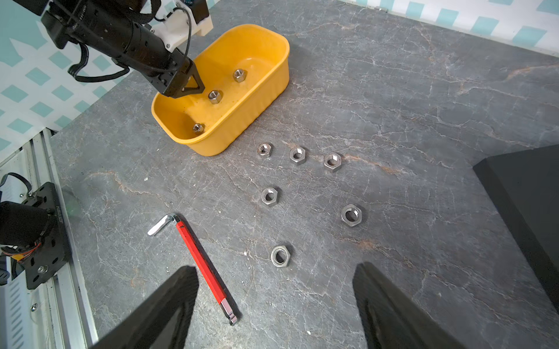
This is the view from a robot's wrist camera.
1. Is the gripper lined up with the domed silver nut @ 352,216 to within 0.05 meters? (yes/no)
no
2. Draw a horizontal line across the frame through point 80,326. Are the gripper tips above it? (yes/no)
yes
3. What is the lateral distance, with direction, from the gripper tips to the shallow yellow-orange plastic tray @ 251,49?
left by 0.055 meters
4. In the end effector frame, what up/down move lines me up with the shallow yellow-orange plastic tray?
up by 0.116 meters
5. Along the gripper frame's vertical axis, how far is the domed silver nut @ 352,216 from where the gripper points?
down by 0.077 meters
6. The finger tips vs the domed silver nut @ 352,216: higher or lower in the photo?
lower
